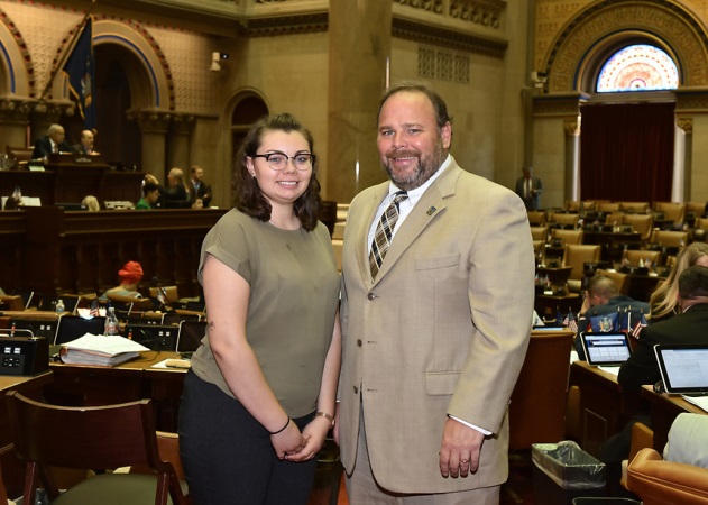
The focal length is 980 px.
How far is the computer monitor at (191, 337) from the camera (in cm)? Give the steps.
Opposite edges: (189, 320), (189, 358)
Real size across the line of sight ≈ 17.8 cm
Size in the image = 358 − 320 = 38 px
Depth = focal length × real size ÷ size in the image = 980 × 17.8 ÷ 38 = 459.1 cm
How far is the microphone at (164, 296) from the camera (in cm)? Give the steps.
Opposite edges: (153, 277), (168, 311)
Real size across the line of sight ≈ 28.8 cm
Size in the image = √((168 − 153)² + (311 − 277)²) = 37 px
Depth = focal length × real size ÷ size in the image = 980 × 28.8 ÷ 37 = 762.8 cm
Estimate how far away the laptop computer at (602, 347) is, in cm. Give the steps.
Opposite edges: (582, 348), (630, 348)
Real size across the line of sight ≈ 23.7 cm
Size in the image = 630 − 582 = 48 px
Depth = focal length × real size ÷ size in the image = 980 × 23.7 ÷ 48 = 483.9 cm
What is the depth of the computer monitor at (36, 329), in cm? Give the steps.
Opposite edges: (10, 324), (58, 325)
Real size across the line of sight ≈ 23.6 cm
Size in the image = √((58 − 10)² + (325 − 324)²) = 48 px
Depth = focal length × real size ÷ size in the image = 980 × 23.6 ÷ 48 = 481.8 cm
